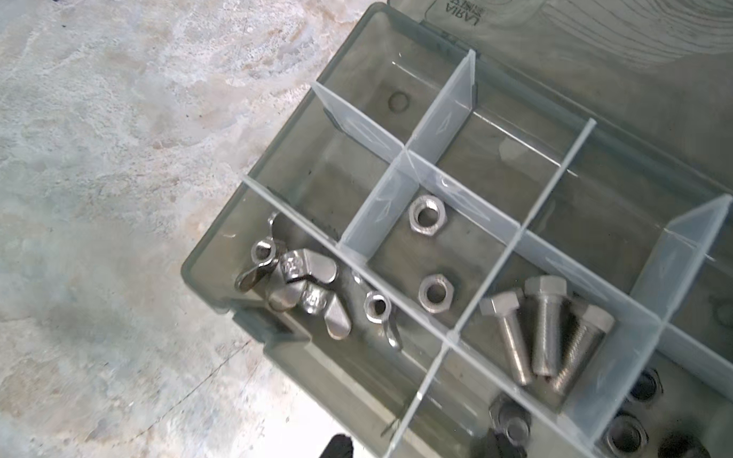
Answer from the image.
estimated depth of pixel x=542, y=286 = 18.8 centimeters
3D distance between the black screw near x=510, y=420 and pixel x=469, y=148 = 15.9 centimeters
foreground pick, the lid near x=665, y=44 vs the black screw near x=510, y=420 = The black screw
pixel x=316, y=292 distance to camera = 23.1 centimeters
